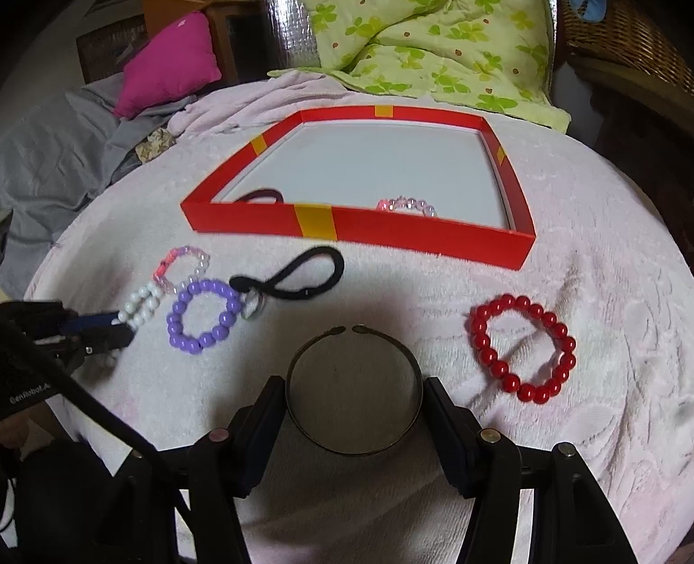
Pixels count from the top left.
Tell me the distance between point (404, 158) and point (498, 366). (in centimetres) 22.2
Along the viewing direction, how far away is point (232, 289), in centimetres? 16.3
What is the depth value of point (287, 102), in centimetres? 49.4
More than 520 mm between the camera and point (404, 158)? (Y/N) N
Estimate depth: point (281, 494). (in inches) 3.7
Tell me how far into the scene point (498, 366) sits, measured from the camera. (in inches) 4.4
